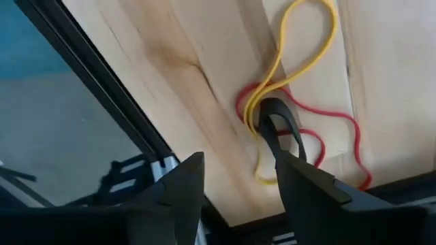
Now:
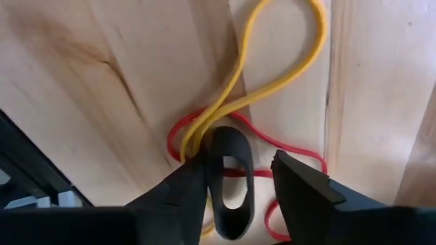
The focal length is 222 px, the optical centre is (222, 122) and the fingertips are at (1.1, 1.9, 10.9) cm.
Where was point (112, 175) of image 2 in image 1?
[198, 142]
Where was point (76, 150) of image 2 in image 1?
[176, 126]
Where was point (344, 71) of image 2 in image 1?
[357, 48]
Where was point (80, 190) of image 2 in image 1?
[176, 156]
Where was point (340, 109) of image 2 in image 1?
[361, 80]
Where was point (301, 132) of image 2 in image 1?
[331, 99]
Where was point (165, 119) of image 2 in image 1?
[231, 97]
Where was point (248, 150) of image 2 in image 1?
[291, 114]
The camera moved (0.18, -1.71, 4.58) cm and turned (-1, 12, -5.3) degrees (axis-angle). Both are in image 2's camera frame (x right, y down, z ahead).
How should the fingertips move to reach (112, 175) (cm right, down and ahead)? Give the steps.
Match in image 1: (198, 142)
Lens distortion: small
Without the rotation = (198, 142) rotated by (1, -12, 5.3) degrees = (148, 134)
Parallax in y = 134 - 175 = -41 px
Pixels from centre = 134 - 122 = 12 px
Depth = (focal length × move down - pixels from centre × move ahead) / parallax = (222 × (-1.71) - 12 × 4.58) / (-41) = (-379.62 - 54.96) / (-41) = -434.58 / (-41) = 10.6 cm
Right of the camera = (x - centre x) × depth / focal length = (112 - 222) × 10.6 / 222 = -5.3 cm
Down from the camera = (y - centre y) × depth / focal length = (175 - 122) × 10.6 / 222 = 2.5 cm
Offset = (right, down, depth) - fingertips = (-5.3, 2.5, 10.6) - (1.1, 1.9, 10.9) = (-6.4, 0.6, -0.3) cm
Is that point where the fingertips would close? no
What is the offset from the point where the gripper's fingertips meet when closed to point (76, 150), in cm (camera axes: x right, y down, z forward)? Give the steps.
Match in image 1: (176, 126)
Lens distortion: small
Without the rotation = (176, 126) rotated by (1, -12, 5.3) degrees = (125, 115)
Parallax in x = 125 - 76 = 49 px
Pixels from centre = 125 - 222 = -97 px
Depth = (focal length × move right - pixels from centre × move ahead) / parallax = (222 × 0.18 - (-97) × 4.58) / 49 = (39.96 - (-444.26)) / 49 = 484.22 / 49 = 9.9 cm
Right of the camera = (x - centre x) × depth / focal length = (76 - 222) × 9.9 / 222 = -6.5 cm
Down from the camera = (y - centre y) × depth / focal length = (150 - 122) × 9.9 / 222 = 1.2 cm
Offset = (right, down, depth) - fingertips = (-6.5, 1.2, 9.9) - (1.1, 1.9, 10.9) = (-7.6, -0.7, -1.0) cm
Is that point where the fingertips would close? no
